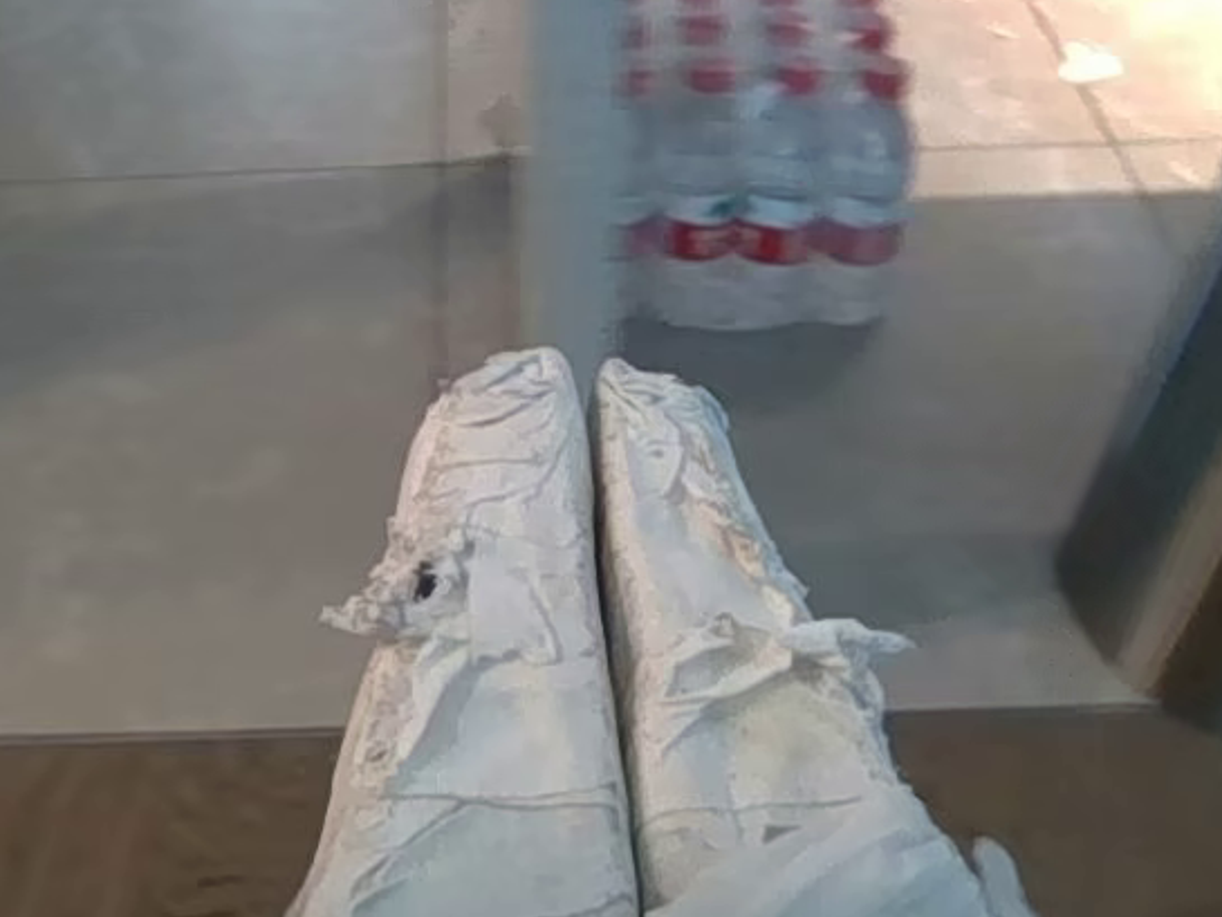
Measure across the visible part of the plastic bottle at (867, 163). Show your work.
Physical size ≈ 20.4 cm
Edges: (850, 323), (879, 62)
Apparent size = sqrt((879 - 850)^2 + (323 - 62)^2) = 263 px
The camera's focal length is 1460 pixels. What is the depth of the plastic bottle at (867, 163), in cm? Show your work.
Distance from the camera = focal length * physical size / apparent size = 1460 * 20.4 / 263 = 113.2 cm
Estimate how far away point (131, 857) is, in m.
0.856
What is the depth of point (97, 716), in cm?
92.7
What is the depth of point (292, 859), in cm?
85.0
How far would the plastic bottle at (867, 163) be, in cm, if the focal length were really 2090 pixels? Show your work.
Distance from the camera = focal length * physical size / apparent size = 2090 * 20.4 / 263 = 162.1 cm
